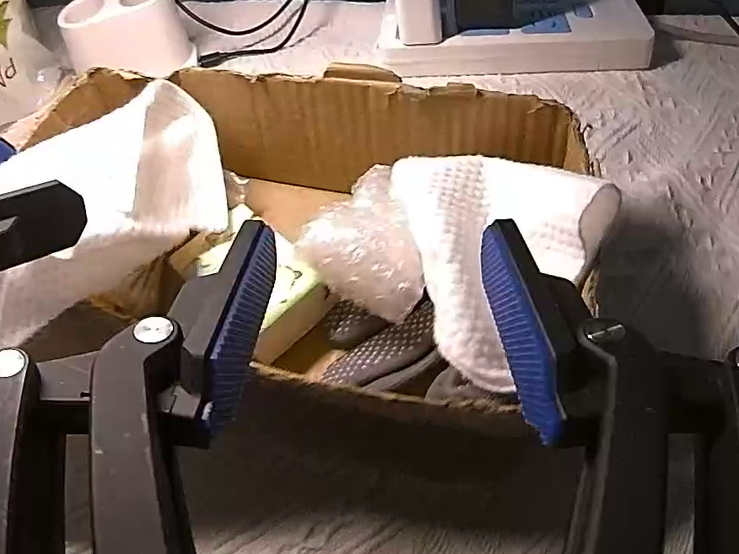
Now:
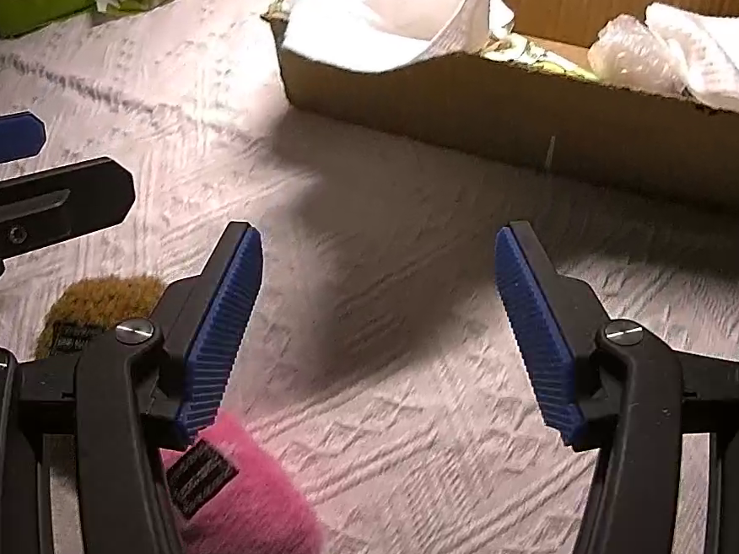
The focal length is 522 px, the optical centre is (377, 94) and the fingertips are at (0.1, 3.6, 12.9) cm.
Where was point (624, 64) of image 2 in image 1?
[331, 273]
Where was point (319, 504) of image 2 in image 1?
out of view
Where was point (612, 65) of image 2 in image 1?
[318, 272]
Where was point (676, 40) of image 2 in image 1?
[422, 221]
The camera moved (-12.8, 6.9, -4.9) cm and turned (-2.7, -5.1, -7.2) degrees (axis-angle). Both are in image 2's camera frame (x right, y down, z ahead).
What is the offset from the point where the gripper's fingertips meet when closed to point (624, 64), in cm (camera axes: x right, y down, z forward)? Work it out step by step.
Match in image 1: (331, 273)
Lens distortion: too large to triangulate
Estimated depth ≈ 23.5 cm
Right of the camera ≈ 12.1 cm
Down from the camera ≈ -1.5 cm
From the fingertips = (right, down, depth) - fingertips = (12.1, -1.5, 23.5) - (0.1, 3.6, 12.9) = (12.0, -5.1, 10.6) cm
Between the fingers? no
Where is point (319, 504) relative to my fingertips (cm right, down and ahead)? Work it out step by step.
Match in image 1: out of view, so can't triangulate
Estimated depth ≈ 13.5 cm
Right of the camera ≈ -2.0 cm
Down from the camera ≈ 13.9 cm
From the fingertips = (right, down, depth) - fingertips = (-2.0, 13.9, 13.5) - (0.1, 3.6, 12.9) = (-2.1, 10.3, 0.6) cm
Between the fingers? no
